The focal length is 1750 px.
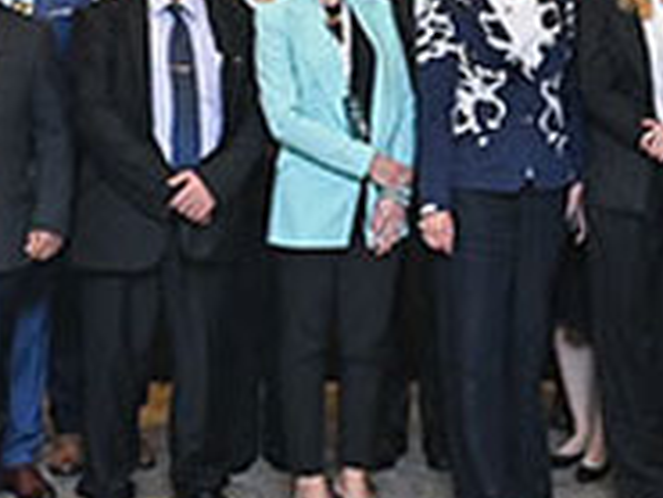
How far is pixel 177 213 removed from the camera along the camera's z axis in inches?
159

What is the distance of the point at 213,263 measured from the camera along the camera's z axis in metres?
4.11

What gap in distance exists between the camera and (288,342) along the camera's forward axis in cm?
408

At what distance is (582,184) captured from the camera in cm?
401

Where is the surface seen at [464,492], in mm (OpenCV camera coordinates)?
(303, 555, 4047)

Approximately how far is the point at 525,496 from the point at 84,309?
109 cm

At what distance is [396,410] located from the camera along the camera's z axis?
4.90 metres

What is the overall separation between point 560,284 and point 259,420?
2.95 feet

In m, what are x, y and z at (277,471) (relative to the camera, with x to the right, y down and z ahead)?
(-0.13, 0.58, 4.77)

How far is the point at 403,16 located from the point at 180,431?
1.13 meters

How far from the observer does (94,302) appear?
13.6 ft

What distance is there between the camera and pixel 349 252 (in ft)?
13.1

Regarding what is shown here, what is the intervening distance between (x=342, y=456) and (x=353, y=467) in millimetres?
48

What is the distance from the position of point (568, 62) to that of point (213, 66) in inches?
31.0

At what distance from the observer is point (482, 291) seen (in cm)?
396

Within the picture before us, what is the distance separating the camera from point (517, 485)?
13.5 feet

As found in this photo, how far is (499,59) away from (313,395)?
88cm

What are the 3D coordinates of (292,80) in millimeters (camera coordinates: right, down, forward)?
(-80, -368, 3916)
